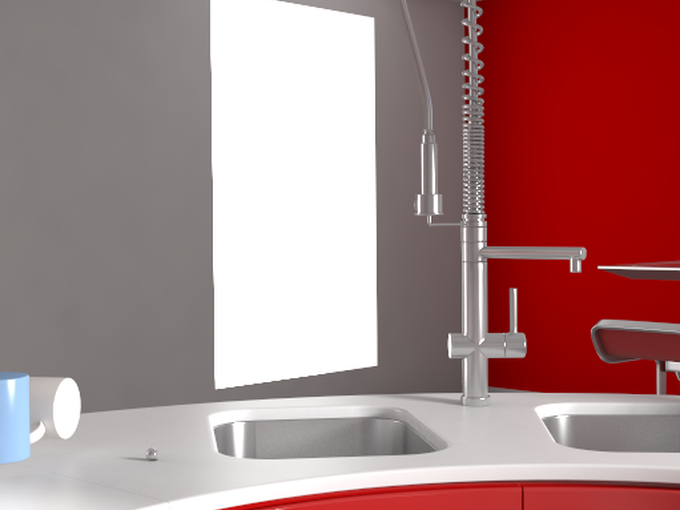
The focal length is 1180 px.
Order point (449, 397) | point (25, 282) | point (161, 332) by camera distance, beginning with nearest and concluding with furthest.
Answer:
point (449, 397), point (25, 282), point (161, 332)

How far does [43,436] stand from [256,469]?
0.97 feet

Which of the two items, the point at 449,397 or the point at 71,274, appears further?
the point at 71,274

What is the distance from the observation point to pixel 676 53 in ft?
22.2

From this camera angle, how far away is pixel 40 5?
540 centimetres

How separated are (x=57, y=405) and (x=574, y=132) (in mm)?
6068

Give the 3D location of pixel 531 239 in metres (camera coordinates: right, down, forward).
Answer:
(1.20, -0.10, 7.46)

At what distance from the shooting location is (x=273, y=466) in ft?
4.79

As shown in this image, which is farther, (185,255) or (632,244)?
(632,244)

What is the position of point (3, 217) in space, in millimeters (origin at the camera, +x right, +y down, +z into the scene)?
(-1516, -168, 5276)

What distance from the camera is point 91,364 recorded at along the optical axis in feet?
18.5

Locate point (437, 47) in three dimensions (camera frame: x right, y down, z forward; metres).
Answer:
(0.62, -1.33, 7.56)

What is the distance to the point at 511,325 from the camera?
1937 mm

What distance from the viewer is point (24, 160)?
5352mm

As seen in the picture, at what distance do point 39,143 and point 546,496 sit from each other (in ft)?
14.3

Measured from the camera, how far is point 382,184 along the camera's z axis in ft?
23.6

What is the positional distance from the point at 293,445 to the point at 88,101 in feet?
13.1

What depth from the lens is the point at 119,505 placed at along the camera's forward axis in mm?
1264

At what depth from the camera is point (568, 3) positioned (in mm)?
7232

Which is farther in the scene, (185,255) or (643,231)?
(643,231)

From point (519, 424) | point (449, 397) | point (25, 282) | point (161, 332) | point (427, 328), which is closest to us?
point (519, 424)

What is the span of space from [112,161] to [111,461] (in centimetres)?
435

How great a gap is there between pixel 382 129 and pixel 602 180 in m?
1.35
